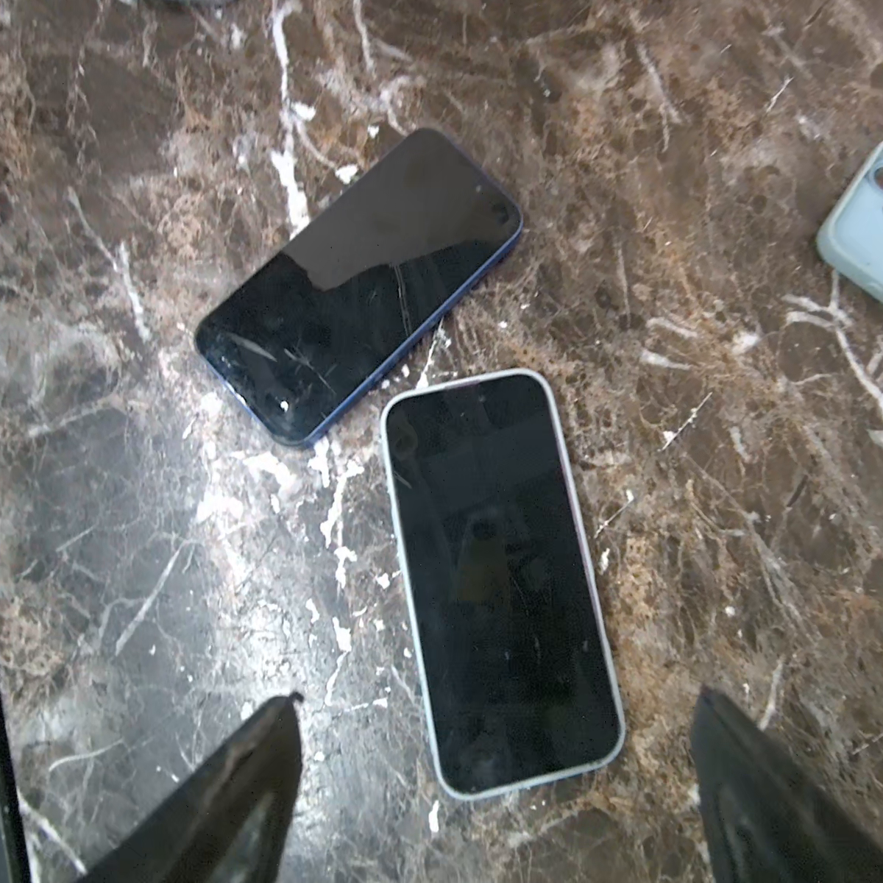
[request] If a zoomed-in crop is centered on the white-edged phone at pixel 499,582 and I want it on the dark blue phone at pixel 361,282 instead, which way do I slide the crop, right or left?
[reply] left
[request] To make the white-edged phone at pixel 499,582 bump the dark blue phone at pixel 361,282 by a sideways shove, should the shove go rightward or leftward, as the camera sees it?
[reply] leftward
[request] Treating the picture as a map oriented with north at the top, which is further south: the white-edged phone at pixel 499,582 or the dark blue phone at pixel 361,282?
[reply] the white-edged phone
